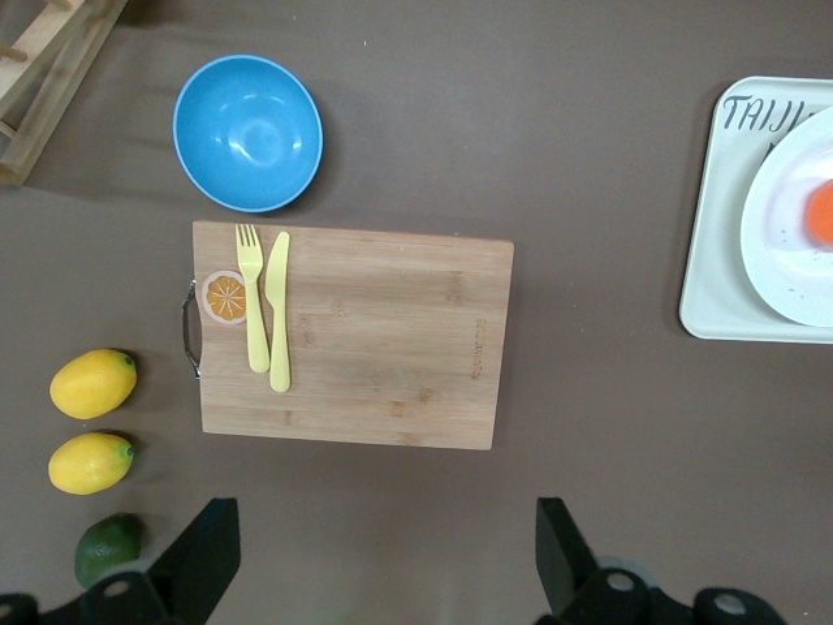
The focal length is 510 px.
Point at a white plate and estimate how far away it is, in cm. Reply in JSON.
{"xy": [788, 266], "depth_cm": 53.5}
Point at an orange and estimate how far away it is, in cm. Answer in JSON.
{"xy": [224, 292], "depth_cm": 52.2}
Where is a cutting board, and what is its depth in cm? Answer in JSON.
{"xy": [397, 315], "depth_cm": 53.3}
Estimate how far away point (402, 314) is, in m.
0.53
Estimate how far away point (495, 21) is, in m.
0.48
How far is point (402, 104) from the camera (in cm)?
49.3
